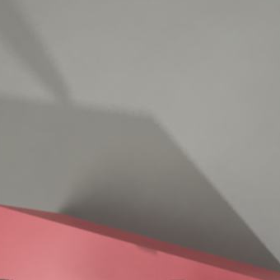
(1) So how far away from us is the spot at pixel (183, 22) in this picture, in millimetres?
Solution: 277mm.
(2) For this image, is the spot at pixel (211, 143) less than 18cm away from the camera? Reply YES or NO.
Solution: NO.
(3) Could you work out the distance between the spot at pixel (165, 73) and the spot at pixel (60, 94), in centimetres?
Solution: 10.1cm.
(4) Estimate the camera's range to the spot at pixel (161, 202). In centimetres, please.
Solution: 23.6cm.
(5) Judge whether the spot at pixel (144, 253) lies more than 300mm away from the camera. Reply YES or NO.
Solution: NO.
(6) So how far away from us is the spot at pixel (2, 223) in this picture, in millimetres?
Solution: 180mm.
